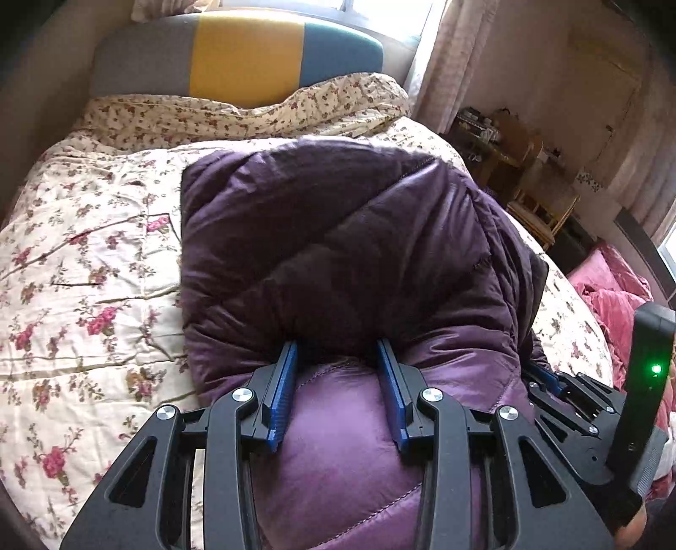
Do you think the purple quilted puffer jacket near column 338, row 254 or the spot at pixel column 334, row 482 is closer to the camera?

the spot at pixel column 334, row 482

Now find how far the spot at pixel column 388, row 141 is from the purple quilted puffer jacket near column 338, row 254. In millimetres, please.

901 mm

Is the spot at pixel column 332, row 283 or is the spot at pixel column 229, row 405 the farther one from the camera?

the spot at pixel column 332, row 283

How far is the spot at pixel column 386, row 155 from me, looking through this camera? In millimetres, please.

118 mm

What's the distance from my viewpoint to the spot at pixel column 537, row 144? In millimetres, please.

1217 mm

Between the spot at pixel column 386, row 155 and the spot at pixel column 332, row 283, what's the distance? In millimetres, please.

69 mm

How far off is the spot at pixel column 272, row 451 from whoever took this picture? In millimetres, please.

66 mm

